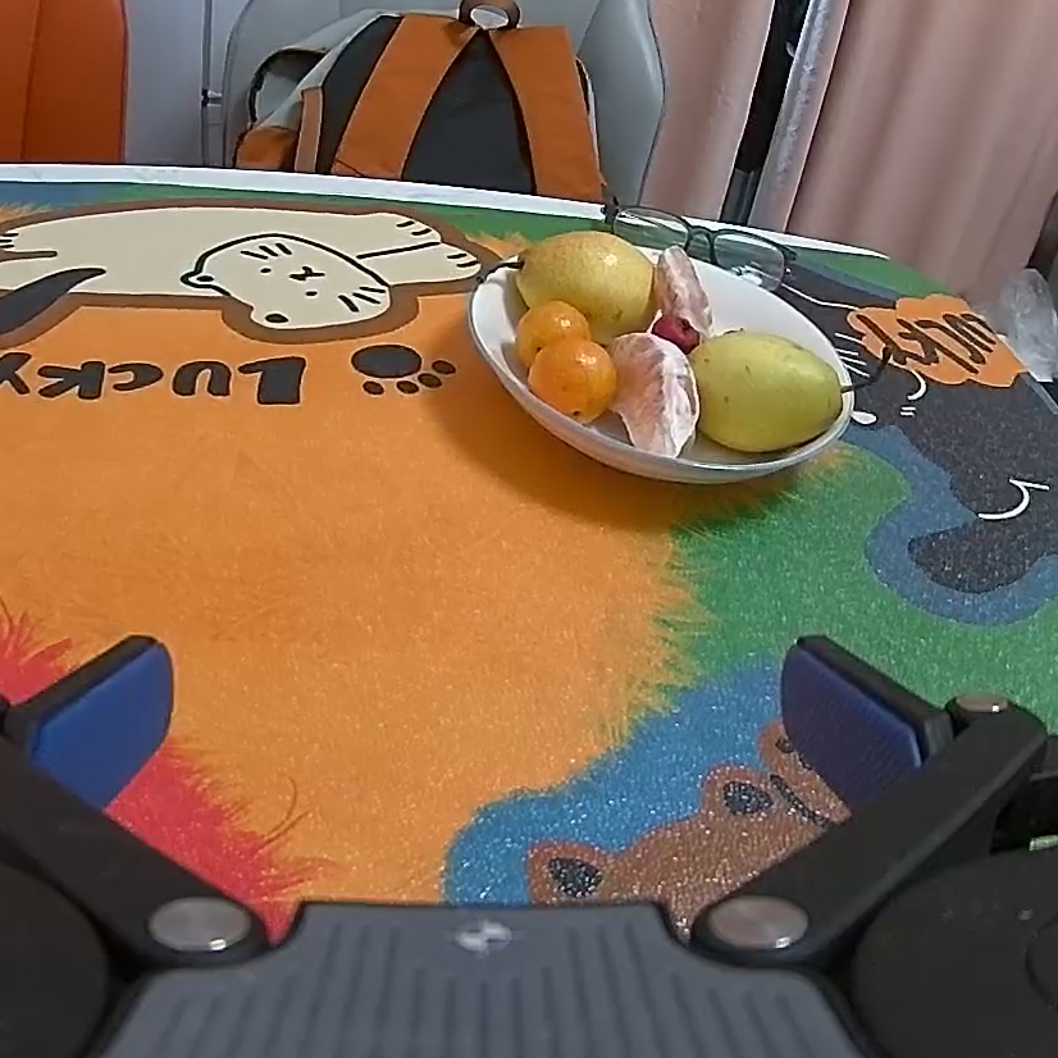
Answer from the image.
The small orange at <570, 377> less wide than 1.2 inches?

No

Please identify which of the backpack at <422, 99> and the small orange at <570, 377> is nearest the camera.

small orange

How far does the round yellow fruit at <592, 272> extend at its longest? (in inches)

2.9

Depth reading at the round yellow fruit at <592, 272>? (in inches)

19.5

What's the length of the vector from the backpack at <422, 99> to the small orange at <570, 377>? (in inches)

21.3

